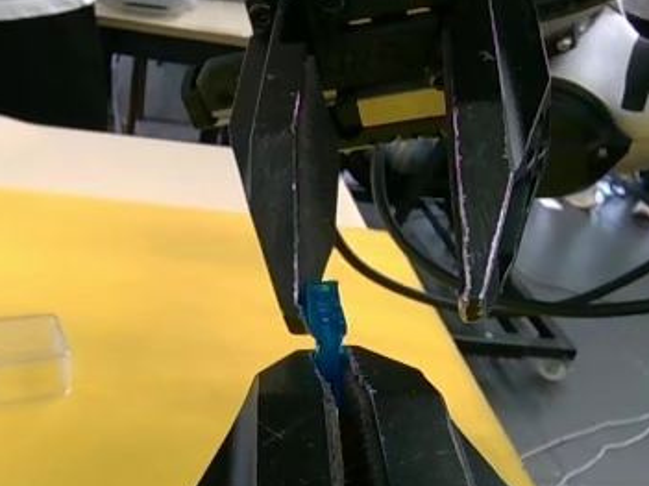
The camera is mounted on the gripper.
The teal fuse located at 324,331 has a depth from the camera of 0.099 metres.
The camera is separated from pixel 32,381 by 0.311 metres.
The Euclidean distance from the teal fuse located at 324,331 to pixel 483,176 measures 0.035 metres.
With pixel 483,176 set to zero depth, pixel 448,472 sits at -0.045 metres.
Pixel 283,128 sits 0.134 metres from the camera.
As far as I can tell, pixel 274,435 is 0.072 metres from the camera.
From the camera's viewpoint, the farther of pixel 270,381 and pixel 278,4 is pixel 278,4.
